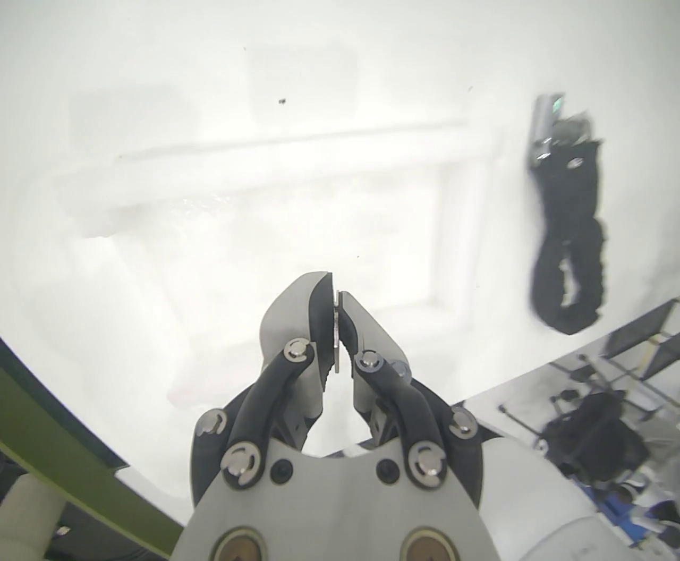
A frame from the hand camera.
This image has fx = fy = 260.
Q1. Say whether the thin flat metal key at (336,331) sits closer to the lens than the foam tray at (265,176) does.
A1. Yes

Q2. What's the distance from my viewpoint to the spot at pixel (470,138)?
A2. 189 millimetres

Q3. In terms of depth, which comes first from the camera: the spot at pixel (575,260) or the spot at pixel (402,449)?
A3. The spot at pixel (402,449)

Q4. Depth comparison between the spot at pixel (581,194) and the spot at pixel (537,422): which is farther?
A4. The spot at pixel (537,422)

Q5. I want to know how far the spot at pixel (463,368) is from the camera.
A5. 334 millimetres

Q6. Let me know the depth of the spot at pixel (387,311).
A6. 227 millimetres

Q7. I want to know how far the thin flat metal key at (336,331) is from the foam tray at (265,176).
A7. 118 millimetres

